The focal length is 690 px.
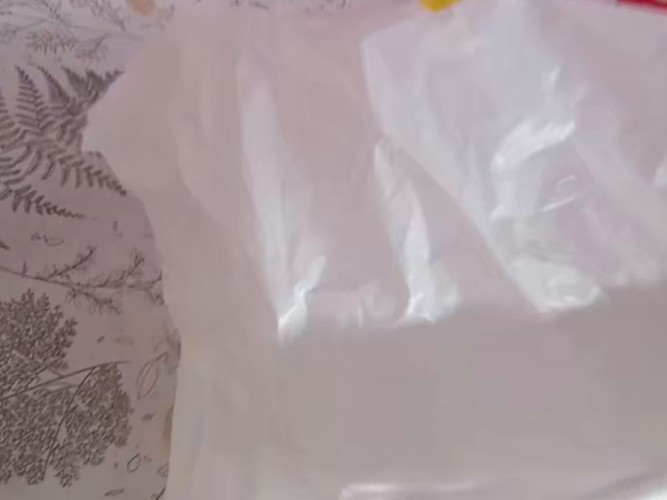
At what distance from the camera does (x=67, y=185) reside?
1.173 feet

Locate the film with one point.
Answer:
(498,349)

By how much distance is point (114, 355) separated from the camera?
32.0 centimetres

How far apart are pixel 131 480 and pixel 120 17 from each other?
279 mm

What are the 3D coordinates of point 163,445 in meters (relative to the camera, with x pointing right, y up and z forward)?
(-0.080, -0.085, 0.309)

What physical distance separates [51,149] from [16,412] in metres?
0.141

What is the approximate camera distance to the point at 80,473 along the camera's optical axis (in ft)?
0.932

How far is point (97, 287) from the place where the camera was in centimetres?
33.4

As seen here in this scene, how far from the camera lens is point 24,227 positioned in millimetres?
331

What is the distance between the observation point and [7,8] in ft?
1.311

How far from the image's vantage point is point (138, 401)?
31.4 cm

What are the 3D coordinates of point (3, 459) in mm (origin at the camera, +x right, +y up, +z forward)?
(-137, -81, 272)

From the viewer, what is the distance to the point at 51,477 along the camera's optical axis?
0.277 m
